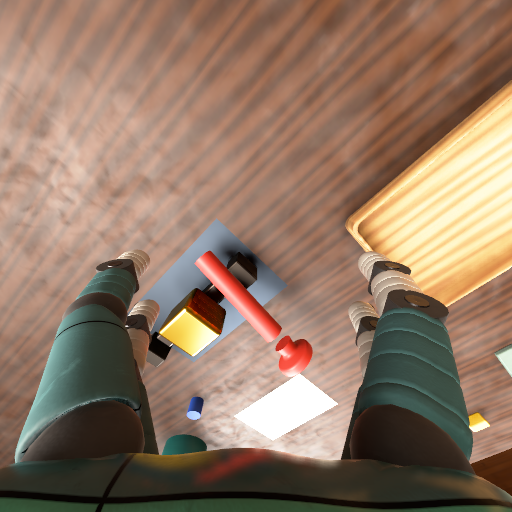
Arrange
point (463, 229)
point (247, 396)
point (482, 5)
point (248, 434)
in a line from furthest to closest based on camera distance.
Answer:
point (248, 434) > point (247, 396) > point (463, 229) > point (482, 5)

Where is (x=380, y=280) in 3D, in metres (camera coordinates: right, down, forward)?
(0.058, 0.011, 0.093)

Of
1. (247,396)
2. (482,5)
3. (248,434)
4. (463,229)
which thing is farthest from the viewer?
(248,434)

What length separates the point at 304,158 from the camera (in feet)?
0.656

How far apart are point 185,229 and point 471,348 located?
16.98 inches

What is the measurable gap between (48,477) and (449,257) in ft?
1.080

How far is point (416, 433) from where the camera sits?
35 mm

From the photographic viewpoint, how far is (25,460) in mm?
32

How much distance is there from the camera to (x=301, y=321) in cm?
27.4

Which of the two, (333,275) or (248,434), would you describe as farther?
(248,434)

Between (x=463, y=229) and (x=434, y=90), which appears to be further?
(x=463, y=229)

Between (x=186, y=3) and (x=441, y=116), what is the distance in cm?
24.1

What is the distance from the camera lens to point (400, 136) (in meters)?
0.193

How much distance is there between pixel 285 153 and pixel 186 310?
0.184 m

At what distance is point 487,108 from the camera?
6.66 inches

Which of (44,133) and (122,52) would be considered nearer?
(122,52)

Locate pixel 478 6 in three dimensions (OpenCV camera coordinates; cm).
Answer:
(17.7, -19.9, 15.9)

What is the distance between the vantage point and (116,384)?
0.044 meters

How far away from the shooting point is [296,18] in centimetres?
16.2

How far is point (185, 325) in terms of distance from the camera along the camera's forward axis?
0.665 feet

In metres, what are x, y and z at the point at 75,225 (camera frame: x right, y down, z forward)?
(-0.205, -0.035, 0.226)

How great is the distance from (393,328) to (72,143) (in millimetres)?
292

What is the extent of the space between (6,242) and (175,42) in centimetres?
28.6
